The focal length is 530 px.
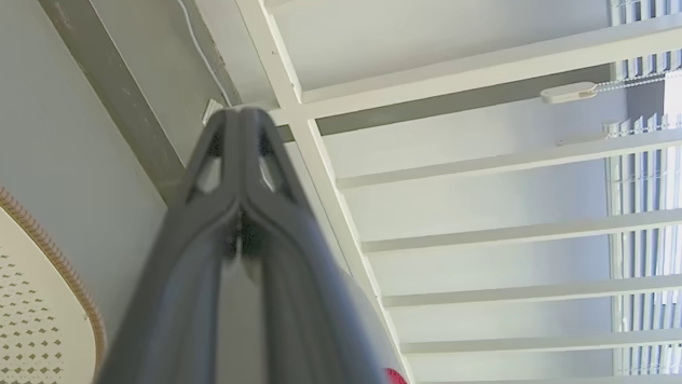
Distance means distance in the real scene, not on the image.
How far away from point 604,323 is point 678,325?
13.9cm

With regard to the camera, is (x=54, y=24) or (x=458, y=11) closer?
(x=54, y=24)

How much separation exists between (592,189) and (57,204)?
996 millimetres

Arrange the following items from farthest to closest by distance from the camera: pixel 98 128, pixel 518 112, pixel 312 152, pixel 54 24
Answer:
pixel 518 112 → pixel 312 152 → pixel 98 128 → pixel 54 24

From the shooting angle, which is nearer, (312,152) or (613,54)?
(613,54)

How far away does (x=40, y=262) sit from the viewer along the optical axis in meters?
0.45

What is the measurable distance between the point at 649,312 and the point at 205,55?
109.3 centimetres

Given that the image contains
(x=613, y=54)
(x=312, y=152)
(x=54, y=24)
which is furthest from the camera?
(x=312, y=152)

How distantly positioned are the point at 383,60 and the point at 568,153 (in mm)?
384

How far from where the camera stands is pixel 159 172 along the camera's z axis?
2.786 ft

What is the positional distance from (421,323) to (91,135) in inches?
38.52

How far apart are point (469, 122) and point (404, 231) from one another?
0.30 meters

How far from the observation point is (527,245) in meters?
1.25

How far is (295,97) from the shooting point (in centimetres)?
90.1

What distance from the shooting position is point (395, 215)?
1.28 meters

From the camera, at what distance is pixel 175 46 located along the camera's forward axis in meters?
0.86

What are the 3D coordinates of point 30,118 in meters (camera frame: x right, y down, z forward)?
(-0.391, -0.087, 0.601)

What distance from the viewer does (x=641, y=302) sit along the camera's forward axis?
4.283 ft

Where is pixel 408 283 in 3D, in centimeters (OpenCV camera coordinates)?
(15.0, 20.8, 135.5)

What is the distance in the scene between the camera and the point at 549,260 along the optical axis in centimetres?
127.7

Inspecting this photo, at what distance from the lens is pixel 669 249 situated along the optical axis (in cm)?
119.7

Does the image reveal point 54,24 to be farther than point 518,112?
No

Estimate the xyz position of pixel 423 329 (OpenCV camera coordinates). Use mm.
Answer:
(193, 331, 1447)
